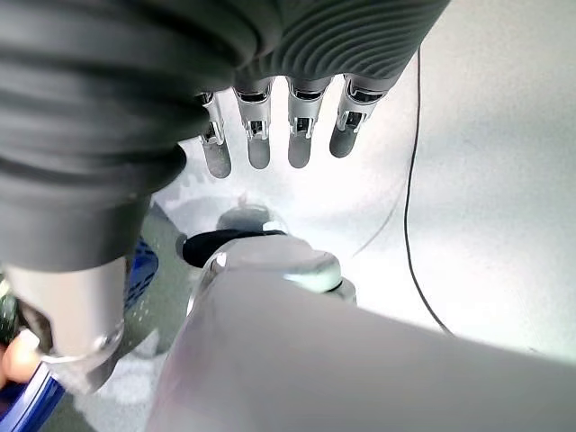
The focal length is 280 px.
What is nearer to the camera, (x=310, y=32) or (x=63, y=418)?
(x=310, y=32)

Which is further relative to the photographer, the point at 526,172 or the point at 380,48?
the point at 526,172

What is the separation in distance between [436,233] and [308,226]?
0.26m

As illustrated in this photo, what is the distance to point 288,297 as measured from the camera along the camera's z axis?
0.11 m

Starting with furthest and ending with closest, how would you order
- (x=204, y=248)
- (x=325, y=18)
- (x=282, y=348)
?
(x=204, y=248), (x=282, y=348), (x=325, y=18)

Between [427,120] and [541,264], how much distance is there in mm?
388

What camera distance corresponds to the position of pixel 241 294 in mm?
109

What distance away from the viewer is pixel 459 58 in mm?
580

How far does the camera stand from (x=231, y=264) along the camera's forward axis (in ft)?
0.42

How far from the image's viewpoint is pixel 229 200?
1.894 ft

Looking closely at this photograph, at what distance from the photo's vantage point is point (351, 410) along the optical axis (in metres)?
0.12

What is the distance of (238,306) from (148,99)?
7.5 cm

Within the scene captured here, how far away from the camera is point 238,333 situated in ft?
0.29

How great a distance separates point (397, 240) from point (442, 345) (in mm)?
523

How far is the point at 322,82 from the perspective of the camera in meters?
0.12

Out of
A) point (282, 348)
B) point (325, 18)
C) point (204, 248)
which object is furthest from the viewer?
point (204, 248)

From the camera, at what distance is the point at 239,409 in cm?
6.7

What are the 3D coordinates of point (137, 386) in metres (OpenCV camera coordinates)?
(-0.264, 0.302, 0.546)

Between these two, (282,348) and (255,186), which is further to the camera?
(255,186)

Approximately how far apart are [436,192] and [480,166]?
106mm

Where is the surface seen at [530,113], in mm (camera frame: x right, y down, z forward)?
(541, -246, 588)

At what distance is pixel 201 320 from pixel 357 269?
1.738ft

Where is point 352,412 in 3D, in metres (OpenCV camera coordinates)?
(0.033, 0.077, 0.119)
